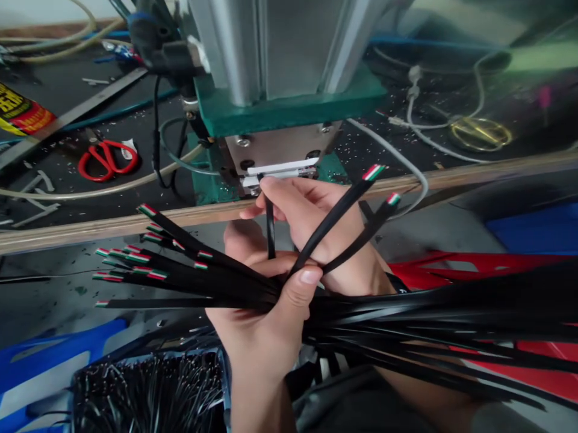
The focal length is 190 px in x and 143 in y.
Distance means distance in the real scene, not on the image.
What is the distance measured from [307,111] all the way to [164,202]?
0.209 metres

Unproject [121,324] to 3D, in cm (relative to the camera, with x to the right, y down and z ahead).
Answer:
(-69.6, 59.9, 69.7)

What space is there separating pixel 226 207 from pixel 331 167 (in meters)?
0.143

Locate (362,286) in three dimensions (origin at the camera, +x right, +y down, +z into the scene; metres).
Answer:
(0.050, 0.065, 0.140)

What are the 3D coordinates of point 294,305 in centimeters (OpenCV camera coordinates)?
(0.3, 7.8, 12.7)

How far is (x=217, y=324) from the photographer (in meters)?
0.127

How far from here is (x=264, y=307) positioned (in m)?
0.130

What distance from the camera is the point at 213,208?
0.197 metres

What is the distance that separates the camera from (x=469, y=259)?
88.4 centimetres

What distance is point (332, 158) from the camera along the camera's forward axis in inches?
9.72

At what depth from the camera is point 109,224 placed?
0.176 metres

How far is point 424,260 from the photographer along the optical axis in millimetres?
845

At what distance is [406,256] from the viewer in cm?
100.6

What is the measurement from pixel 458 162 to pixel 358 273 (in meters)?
0.275

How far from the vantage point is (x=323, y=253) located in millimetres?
132
